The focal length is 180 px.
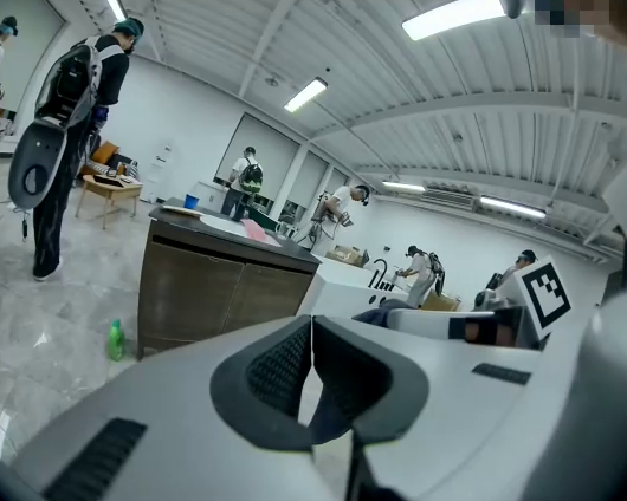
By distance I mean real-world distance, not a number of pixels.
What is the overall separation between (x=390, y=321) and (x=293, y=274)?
0.75 meters

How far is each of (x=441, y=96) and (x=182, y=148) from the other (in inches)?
173.02

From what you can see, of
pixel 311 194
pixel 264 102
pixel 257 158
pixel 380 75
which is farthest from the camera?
pixel 311 194

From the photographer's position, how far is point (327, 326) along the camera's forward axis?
0.333 feet

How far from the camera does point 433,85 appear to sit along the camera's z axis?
1.29 meters

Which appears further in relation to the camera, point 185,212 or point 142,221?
point 142,221

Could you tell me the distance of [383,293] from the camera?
1.83m

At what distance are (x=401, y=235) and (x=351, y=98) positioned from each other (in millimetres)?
3830

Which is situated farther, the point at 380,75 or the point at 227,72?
the point at 227,72

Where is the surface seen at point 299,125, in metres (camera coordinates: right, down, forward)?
(-0.306, -2.904, 3.574)

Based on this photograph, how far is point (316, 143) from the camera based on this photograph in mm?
4029

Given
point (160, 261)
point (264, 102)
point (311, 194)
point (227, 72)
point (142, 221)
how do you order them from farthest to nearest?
point (311, 194) > point (264, 102) > point (227, 72) > point (142, 221) > point (160, 261)

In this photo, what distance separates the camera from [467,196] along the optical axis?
310.2 centimetres

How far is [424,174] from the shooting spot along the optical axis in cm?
324.4

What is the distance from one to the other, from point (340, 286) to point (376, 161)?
3865 mm

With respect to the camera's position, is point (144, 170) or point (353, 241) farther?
point (353, 241)

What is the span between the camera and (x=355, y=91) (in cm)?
197.7

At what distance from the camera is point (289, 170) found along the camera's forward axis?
4.19 m

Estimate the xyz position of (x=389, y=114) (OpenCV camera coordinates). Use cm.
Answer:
(113.2, -195.3, 205.1)

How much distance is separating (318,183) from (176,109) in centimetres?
384.2

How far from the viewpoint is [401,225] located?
193.38 inches

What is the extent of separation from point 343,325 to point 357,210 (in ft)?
18.87

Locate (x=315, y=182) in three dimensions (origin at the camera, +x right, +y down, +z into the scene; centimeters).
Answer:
(5.6, -186.7, 467.8)
